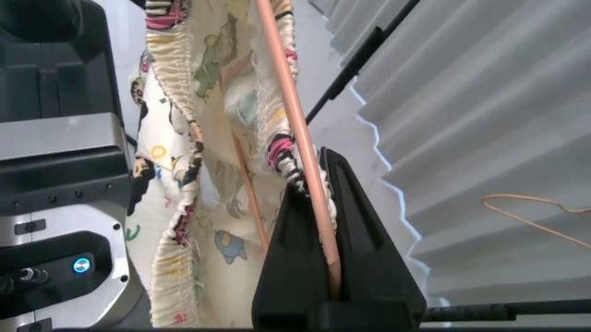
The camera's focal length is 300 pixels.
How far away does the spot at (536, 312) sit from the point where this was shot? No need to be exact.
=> 53 cm
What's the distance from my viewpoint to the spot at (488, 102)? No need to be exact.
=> 117 cm
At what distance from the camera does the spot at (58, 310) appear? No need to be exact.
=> 31 cm
